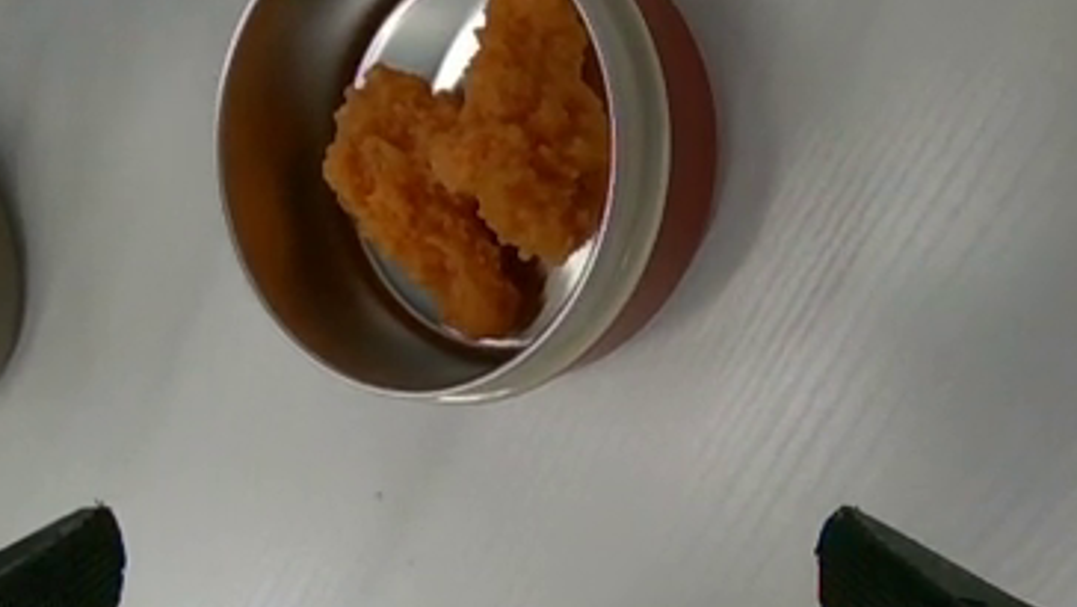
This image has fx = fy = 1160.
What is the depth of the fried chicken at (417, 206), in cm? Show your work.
Physical size: about 6.7 cm
Endpoints: (366, 78), (470, 336)
Size in pixels = sqrt((470 - 366)^2 + (336 - 78)^2) = 278 px
Depth = focal length * physical size / size in pixels = 1160 * 6.7 / 278 = 28.0 cm
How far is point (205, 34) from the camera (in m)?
0.352
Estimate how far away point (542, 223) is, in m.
0.258
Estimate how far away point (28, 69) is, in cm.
39.7
